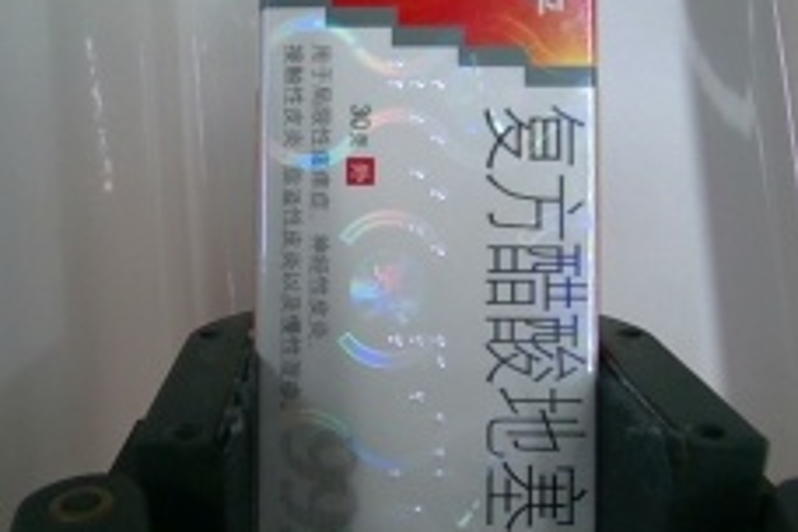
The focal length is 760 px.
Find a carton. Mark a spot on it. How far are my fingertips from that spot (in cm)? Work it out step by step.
Where the fingertips would meet: pixel (408, 372), depth ≈ 11.2 cm
Carton: pixel (421, 344), depth ≈ 8.8 cm
Forward = object depth - fingertip depth = 8.8 - 11.2 = -2.4 cm
Right of the fingertips ≈ 0.0 cm
Down from the fingertips ≈ -0.5 cm
Total distance = √(forward² + right² + down²) = √((-2.4)² + 0.0² + (-0.5)²) = 2.5 cm
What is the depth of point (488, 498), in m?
0.087
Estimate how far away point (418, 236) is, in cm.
8.8
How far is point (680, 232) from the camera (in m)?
0.191
